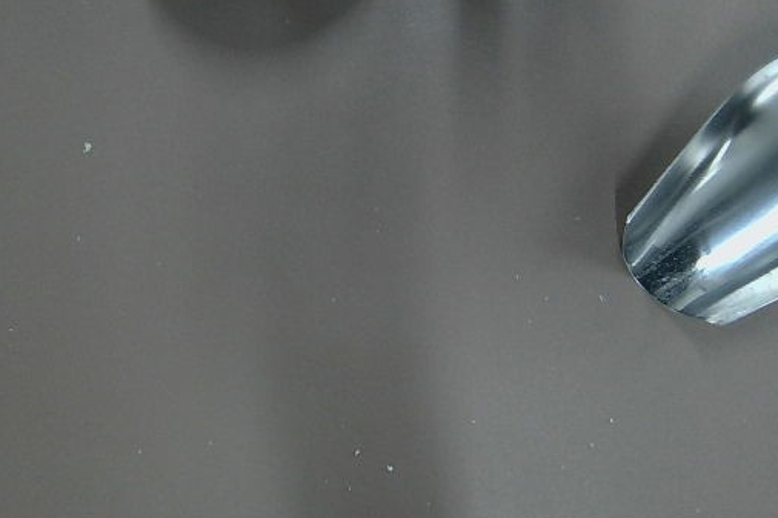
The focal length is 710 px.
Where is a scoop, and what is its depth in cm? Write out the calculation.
Pixel: (749, 217)
Endpoints: (739, 88), (739, 317)
Span in the image = 317 - 88 = 229 px
Real span: about 10.8 cm
Depth = focal length * real span / span in the image = 710 * 10.8 / 229 = 33.5 cm
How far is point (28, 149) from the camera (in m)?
0.41
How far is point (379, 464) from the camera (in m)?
0.38
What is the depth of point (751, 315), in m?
0.36
